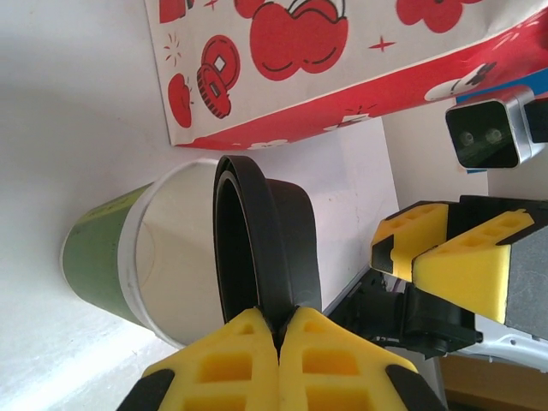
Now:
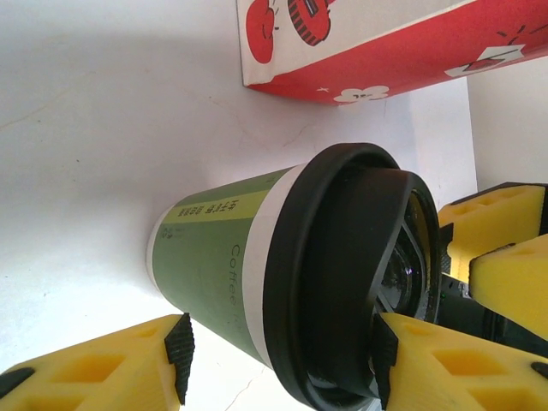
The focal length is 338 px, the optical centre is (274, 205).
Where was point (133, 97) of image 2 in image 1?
[43, 116]
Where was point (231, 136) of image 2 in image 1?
[140, 149]
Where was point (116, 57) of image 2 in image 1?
[25, 84]
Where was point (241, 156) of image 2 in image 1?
[150, 166]
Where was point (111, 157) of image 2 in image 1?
[23, 167]
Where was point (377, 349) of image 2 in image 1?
on the gripper
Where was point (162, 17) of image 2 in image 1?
[70, 51]
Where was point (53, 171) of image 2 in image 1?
out of view
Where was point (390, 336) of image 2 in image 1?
on the gripper
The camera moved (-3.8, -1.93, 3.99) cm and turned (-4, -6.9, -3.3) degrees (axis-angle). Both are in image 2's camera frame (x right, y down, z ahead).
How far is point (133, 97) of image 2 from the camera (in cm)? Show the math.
Match in image 1: (43, 116)
Lens distortion: small
With the camera's turn undone = (43, 116) rotated by (4, 6.9, 3.3) degrees = (100, 86)
Disparity in x = 100 - 133 = -33 px
Pixels from centre = 100 - 274 = -174 px
Depth = (focal length · move right - pixels from centre · move ahead) / disparity = (338 · (-3.8) - (-174) · 3.99) / (-33) = (-1284.4 - (-694.26)) / (-33) = -590.14 / (-33) = 17.9 cm
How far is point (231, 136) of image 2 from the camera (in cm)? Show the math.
Match in image 1: (140, 149)
Lens distortion: small
With the camera's turn undone = (140, 149) rotated by (4, 6.9, 3.3) degrees = (188, 121)
Disparity in x = 188 - 231 = -43 px
Pixels from centre = 188 - 274 = -86 px
Depth = (focal length · move right - pixels from centre · move ahead) / disparity = (338 · (-3.8) - (-86) · 3.99) / (-43) = (-1284.4 - (-343.14)) / (-43) = -941.26 / (-43) = 21.9 cm
